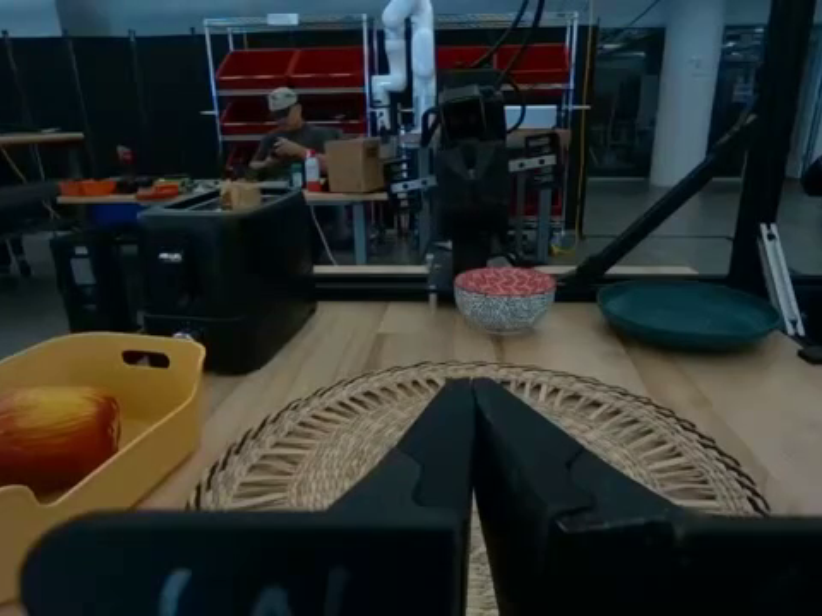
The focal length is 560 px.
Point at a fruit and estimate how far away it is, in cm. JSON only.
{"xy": [45, 428], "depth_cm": 36.3}
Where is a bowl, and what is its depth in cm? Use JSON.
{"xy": [502, 293], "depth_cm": 65.3}
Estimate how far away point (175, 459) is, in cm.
40.3
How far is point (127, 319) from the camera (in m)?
3.003
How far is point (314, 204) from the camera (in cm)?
300.8
